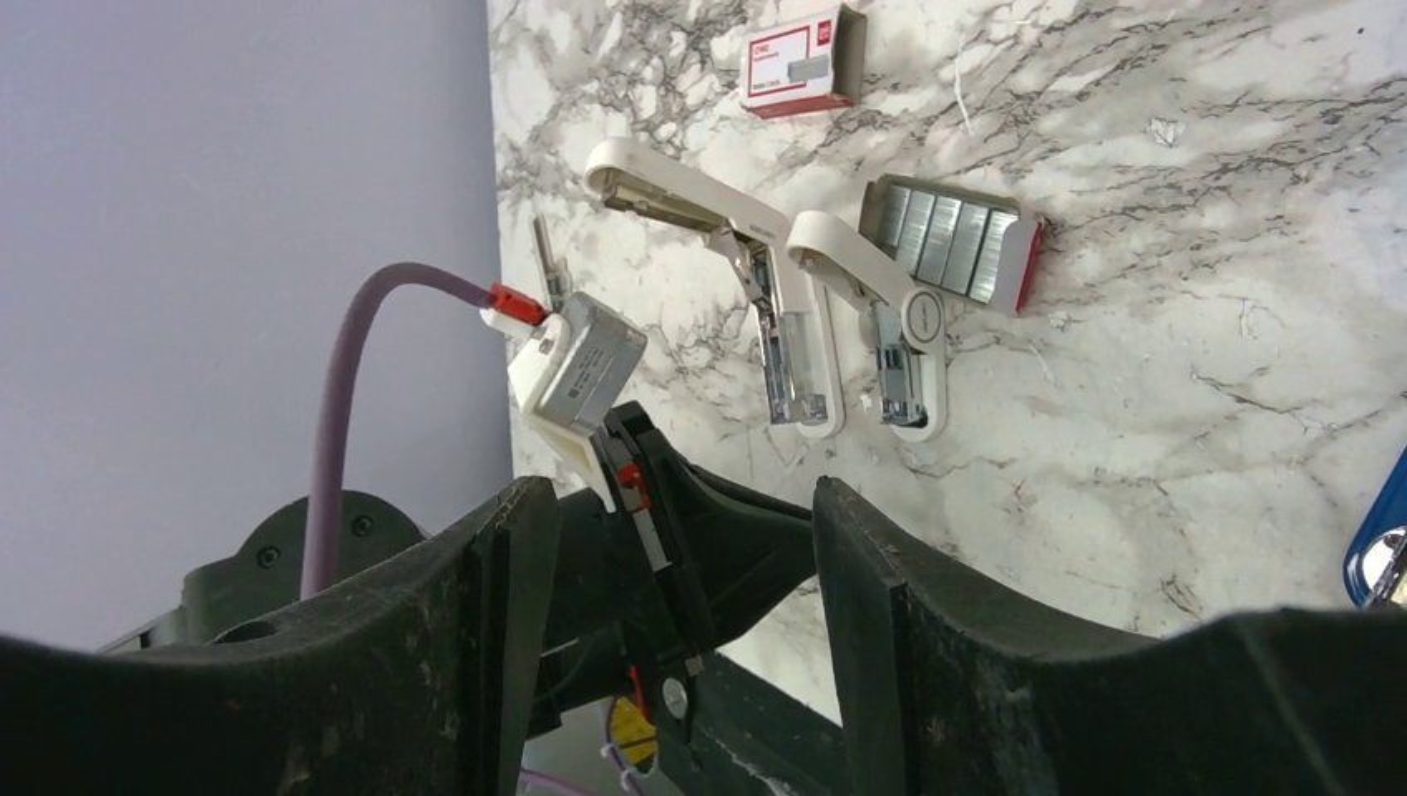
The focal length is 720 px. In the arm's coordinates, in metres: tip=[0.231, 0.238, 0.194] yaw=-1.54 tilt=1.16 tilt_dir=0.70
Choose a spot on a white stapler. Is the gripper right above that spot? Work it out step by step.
White stapler: pixel (861, 274)
Where the gripper would land: (1118, 432)
Error right in the picture ≈ -0.074 m
Error up in the picture ≈ 0.058 m
Picture right, in the arm's axes = (cos(yaw), sin(yaw)) = (cos(-1.54), sin(-1.54)) = (0.031, -1.000)
Picture up, in the arm's axes = (-sin(yaw), cos(yaw)) = (1.000, 0.031)
Move = error right * picture right + error up * picture up = -0.074 * (0.031, -1.000) + 0.058 * (1.000, 0.031) = (0.056, 0.076) m
Target = tip + move = (0.231, 0.238) + (0.056, 0.076) = (0.287, 0.314) m
Length of the move = sqrt(0.056^2 + 0.076^2) = 0.094 m
Lined up (within 0.02 m)? 0.094 >= 0.02, so no
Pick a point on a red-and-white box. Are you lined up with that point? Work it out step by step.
Red-and-white box: pixel (803, 57)
Where the gripper would land: (1118, 432)
Error right in the picture ≈ -0.133 m
Error up in the picture ≈ 0.166 m
Picture right, in the arm's axes = (cos(yaw), sin(yaw)) = (cos(-1.54), sin(-1.54)) = (0.031, -1.000)
Picture up, in the arm's axes = (-sin(yaw), cos(yaw)) = (1.000, 0.031)
Move = error right * picture right + error up * picture up = -0.133 * (0.031, -1.000) + 0.166 * (1.000, 0.031) = (0.162, 0.138) m
Target = tip + move = (0.231, 0.238) + (0.162, 0.138) = (0.393, 0.376) m
Length of the move = sqrt(0.162^2 + 0.138^2) = 0.213 m
Lined up (within 0.02 m)? 0.213 >= 0.02, so no
